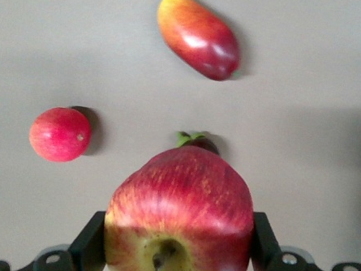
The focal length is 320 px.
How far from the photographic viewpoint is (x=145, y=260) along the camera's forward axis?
134 mm

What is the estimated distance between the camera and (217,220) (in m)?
0.127

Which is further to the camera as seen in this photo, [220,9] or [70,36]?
[70,36]

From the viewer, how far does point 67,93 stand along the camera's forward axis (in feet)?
1.560

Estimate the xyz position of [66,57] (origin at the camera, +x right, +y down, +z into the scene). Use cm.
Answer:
(-16.5, -11.4, 46.0)

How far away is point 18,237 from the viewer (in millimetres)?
586

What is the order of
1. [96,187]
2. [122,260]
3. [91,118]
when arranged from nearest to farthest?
[122,260] < [91,118] < [96,187]

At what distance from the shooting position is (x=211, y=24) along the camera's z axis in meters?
0.342

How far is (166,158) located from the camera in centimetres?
14.8

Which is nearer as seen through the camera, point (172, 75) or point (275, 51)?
point (275, 51)

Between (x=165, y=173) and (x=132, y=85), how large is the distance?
32.1cm

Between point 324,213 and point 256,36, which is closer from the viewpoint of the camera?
point 256,36

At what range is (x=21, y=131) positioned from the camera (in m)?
0.521

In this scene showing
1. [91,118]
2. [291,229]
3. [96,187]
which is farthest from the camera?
[96,187]

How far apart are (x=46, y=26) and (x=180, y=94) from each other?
8.74 inches

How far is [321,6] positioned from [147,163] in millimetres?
310

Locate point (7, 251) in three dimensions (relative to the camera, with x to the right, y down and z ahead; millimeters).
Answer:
(-314, 210, 604)

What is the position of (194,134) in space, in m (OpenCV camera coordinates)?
(0.020, -0.002, 0.414)

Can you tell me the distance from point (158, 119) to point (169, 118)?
1.6cm

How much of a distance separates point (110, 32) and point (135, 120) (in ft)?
0.416

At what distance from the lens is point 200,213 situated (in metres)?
0.127

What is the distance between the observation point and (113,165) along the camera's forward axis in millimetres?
485

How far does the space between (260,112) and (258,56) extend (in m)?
0.071
